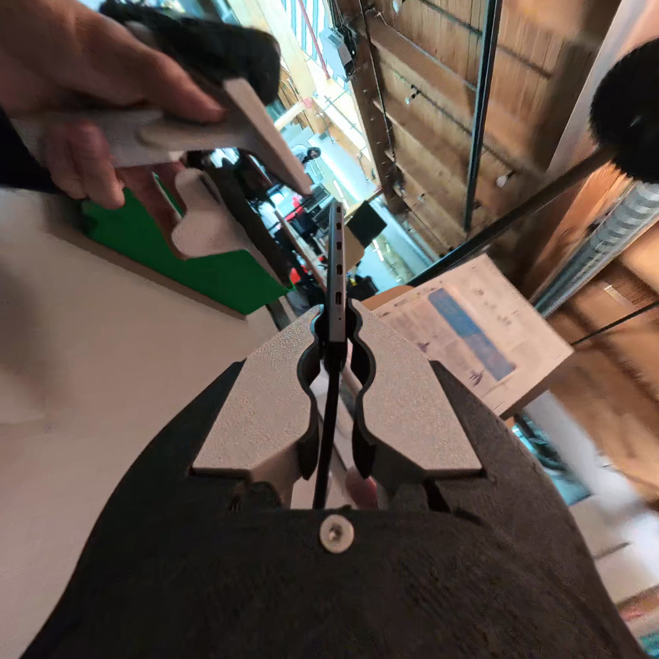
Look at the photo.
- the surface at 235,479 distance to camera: 6 cm
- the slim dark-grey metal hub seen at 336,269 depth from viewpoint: 14 cm
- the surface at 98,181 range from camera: 16 cm
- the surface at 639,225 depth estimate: 194 cm
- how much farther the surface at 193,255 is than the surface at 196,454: 13 cm
